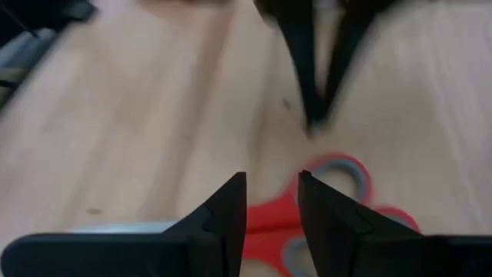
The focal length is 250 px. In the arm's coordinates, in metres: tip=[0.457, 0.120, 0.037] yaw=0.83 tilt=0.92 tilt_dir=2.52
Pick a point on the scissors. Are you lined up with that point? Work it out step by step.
Scissors: pixel (274, 238)
Going straight down, the gripper lands at: (276, 207)
Error right in the picture ≈ -0.002 m
Error up in the picture ≈ -0.017 m
Picture right, in the arm's axes = (cos(yaw), sin(yaw)) = (cos(0.83), sin(0.83)) = (0.675, 0.738)
Picture up, in the arm's axes = (-sin(yaw), cos(yaw)) = (-0.738, 0.675)
Move = error right · picture right + error up · picture up = -0.002 · (0.675, 0.738) + (-0.017) · (-0.738, 0.675) = (0.011, -0.013) m
Goal = tip + move = (0.457, 0.120) + (0.011, -0.013) = (0.468, 0.107) m
Distance to move = √(0.011² + (-0.013)²) = 0.017 m
Lined up (within 0.02 m)? 0.017 < 0.02, so yes
